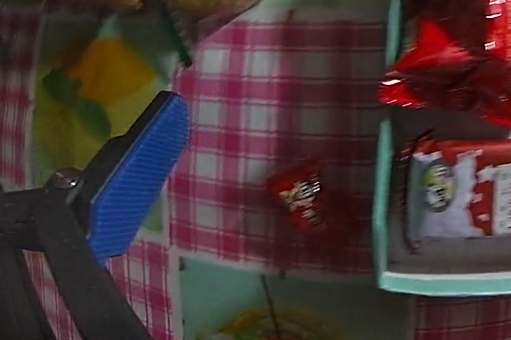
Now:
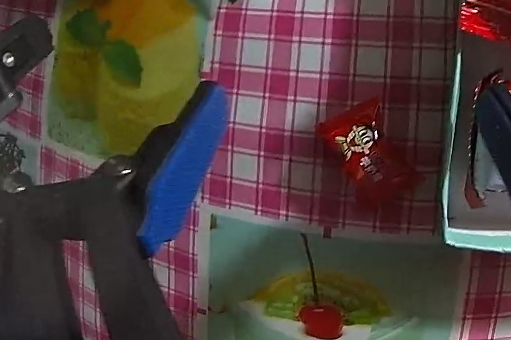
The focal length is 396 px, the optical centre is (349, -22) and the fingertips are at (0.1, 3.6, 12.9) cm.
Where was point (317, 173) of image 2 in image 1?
[270, 221]
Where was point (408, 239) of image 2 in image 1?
[355, 281]
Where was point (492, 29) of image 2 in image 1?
[417, 96]
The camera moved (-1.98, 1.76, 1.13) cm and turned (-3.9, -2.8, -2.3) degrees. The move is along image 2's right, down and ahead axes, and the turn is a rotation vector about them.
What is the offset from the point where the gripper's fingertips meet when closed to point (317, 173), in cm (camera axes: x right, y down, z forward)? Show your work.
Match in image 1: (270, 221)
Lens distortion: too large to triangulate
Depth by eye ~ 15.3 cm
Right of the camera ~ -1.4 cm
Down from the camera ~ 8.3 cm
Offset = (right, down, depth) - fingertips = (-1.4, 8.3, 15.3) - (0.1, 3.6, 12.9) = (-1.5, 4.7, 2.4) cm
Would the fingertips close on that exact spot? no
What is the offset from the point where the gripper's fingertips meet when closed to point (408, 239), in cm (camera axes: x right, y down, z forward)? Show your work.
Match in image 1: (355, 281)
Lens distortion: too large to triangulate
Depth by eye ~ 13.8 cm
Right of the camera ~ 2.5 cm
Down from the camera ~ 10.9 cm
Offset = (right, down, depth) - fingertips = (2.5, 10.9, 13.8) - (0.1, 3.6, 12.9) = (2.4, 7.3, 0.9) cm
Would the fingertips close on that exact spot? no
